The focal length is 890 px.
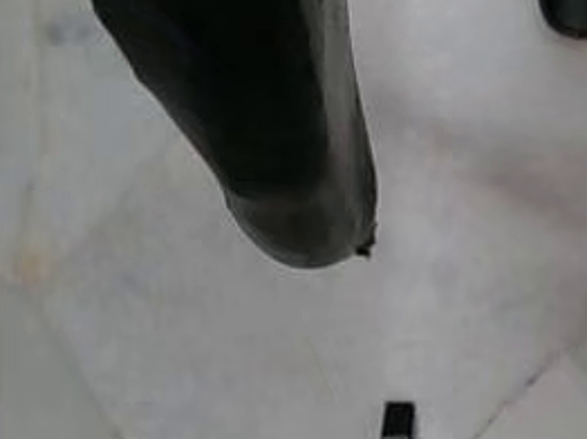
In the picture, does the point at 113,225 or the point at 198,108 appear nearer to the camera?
the point at 198,108

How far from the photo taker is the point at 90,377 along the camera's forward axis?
27.52 inches

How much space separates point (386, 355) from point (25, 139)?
1.017 ft

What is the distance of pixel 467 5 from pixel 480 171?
0.114 m

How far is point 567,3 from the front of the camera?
0.584 m

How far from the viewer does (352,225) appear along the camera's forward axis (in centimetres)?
9.9

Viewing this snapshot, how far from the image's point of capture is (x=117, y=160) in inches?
27.31

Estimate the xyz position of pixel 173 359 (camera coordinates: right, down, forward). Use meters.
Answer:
(-0.087, 0.104, 0.682)

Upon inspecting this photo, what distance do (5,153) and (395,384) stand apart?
335 mm

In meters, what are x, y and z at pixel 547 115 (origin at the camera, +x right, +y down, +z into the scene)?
(0.176, -0.073, 0.611)

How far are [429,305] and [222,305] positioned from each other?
0.152m

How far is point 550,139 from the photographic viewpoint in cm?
61.1

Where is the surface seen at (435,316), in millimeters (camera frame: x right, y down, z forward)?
(101, 69, 630)

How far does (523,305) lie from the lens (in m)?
0.615

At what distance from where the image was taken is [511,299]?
617 mm

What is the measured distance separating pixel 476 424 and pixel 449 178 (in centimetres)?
17.7

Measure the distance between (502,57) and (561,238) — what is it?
0.132 m

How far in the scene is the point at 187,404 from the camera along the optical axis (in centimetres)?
67.9

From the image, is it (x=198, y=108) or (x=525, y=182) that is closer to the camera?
(x=198, y=108)

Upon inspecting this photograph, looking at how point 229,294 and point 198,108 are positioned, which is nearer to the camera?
point 198,108

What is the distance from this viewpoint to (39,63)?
70.9cm
